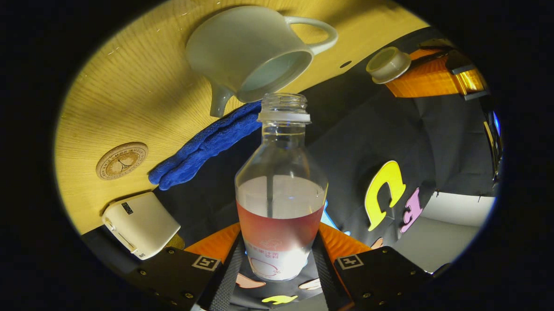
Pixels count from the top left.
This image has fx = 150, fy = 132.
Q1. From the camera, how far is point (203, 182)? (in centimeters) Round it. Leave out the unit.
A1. 40

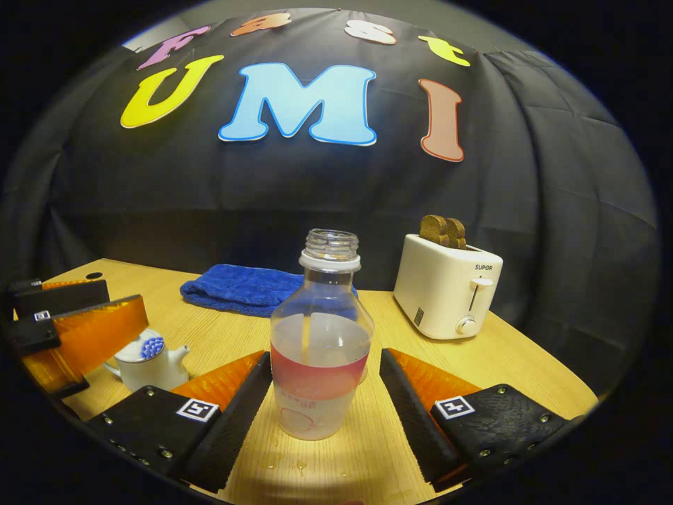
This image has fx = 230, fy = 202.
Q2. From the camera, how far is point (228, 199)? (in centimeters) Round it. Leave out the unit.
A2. 44

